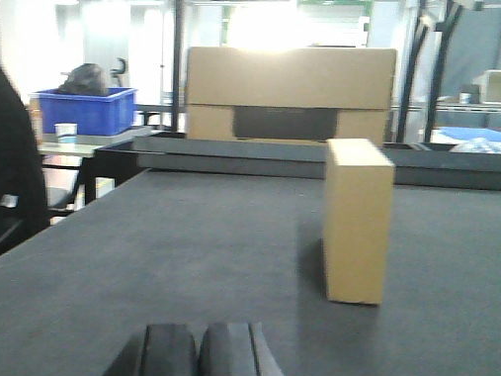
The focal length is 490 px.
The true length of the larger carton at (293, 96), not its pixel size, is 0.47 meters.
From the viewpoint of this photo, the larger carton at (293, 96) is 1.14 meters away.
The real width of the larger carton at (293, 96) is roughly 0.21 meters.
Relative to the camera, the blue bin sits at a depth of 1.89 meters.
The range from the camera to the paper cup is 1.77 meters.
